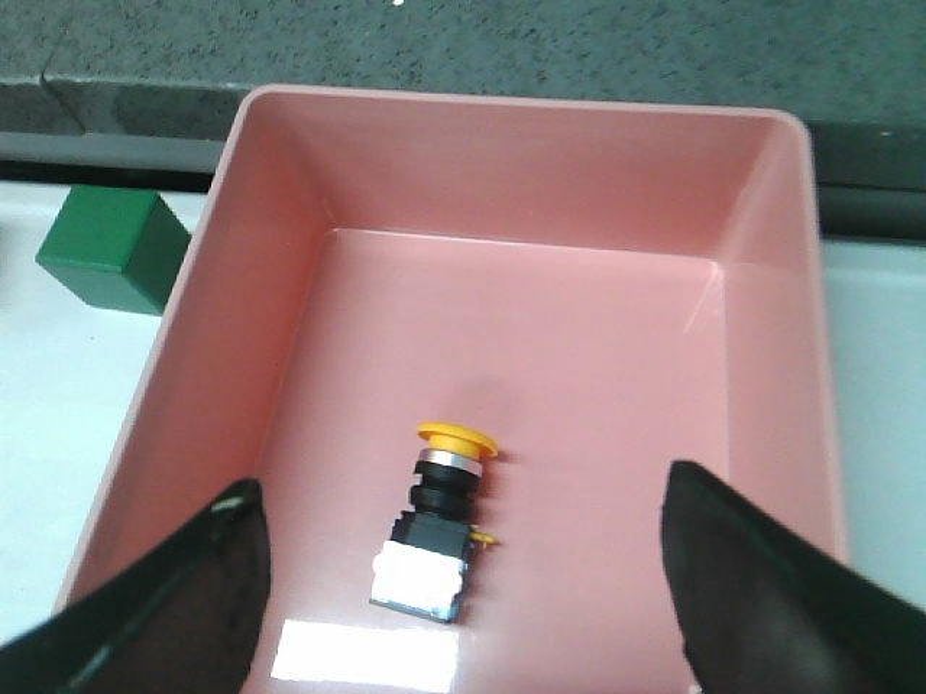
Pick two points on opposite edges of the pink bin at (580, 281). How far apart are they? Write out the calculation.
Physical size ≈ 23.5 cm
Edges: (142, 383), (831, 417)
Size in the image = √((831 - 142)² + (417 - 383)²) = 690 px
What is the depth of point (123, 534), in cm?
24.6
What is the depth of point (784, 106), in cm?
29.9
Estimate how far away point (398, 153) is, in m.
0.332
